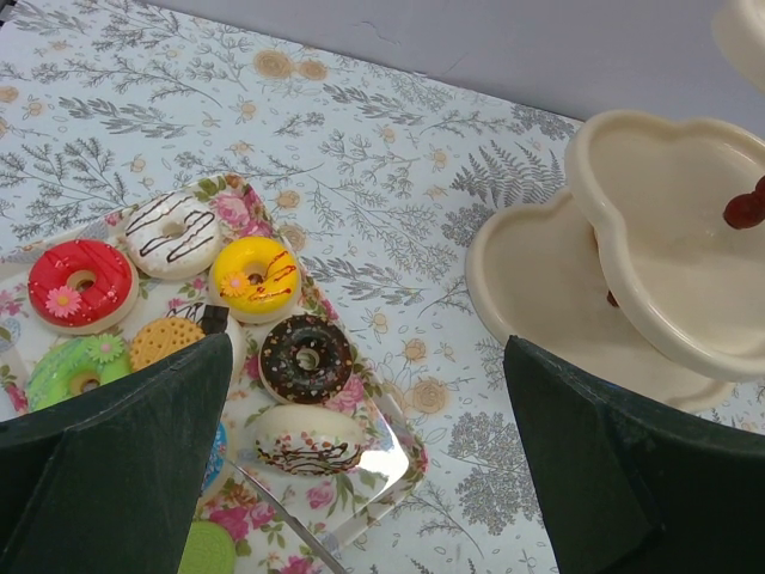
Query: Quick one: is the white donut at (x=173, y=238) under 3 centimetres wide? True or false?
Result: false
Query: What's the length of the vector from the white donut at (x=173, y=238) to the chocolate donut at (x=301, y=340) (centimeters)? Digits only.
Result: 12.1
